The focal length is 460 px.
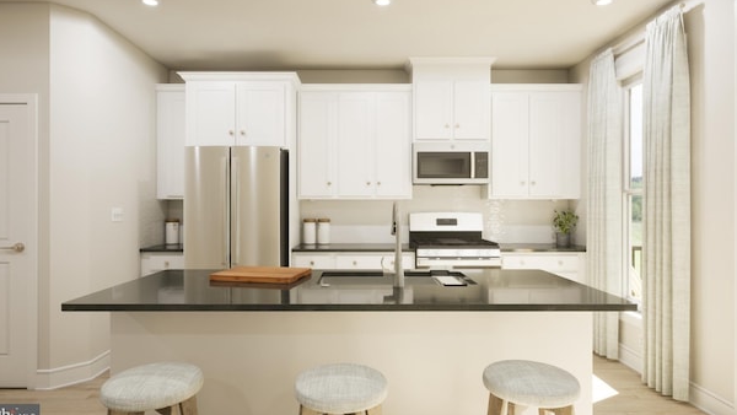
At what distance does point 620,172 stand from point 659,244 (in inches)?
41.0

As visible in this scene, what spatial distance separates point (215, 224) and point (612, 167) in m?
3.44

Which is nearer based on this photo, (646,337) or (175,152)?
(646,337)

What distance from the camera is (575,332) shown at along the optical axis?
212 centimetres

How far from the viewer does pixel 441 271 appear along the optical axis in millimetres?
2700

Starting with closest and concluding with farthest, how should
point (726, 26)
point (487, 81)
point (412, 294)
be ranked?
point (412, 294)
point (726, 26)
point (487, 81)

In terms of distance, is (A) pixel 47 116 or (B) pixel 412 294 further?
(A) pixel 47 116

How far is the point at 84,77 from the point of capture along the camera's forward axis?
11.5 feet

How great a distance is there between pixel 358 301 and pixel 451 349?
571mm

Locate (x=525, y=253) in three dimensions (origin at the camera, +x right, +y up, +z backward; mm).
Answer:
(1485, -437, -4394)

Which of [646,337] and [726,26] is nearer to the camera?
[726,26]

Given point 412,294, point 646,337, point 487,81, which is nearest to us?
point 412,294

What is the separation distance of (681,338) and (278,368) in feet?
8.66

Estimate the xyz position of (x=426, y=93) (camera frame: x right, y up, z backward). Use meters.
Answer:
(0.56, 1.10, -4.48)

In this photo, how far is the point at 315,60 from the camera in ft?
15.2

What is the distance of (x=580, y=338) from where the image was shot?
213 cm

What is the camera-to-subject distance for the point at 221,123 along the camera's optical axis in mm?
4261

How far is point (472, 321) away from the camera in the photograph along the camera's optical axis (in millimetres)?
2143

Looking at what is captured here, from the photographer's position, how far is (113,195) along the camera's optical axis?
12.6 ft

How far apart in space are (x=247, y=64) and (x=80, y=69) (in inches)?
61.9

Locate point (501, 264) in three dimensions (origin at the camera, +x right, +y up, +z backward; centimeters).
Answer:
(127, -54, -440)

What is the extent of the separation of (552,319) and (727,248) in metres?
1.49

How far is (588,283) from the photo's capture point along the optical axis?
4.31 metres
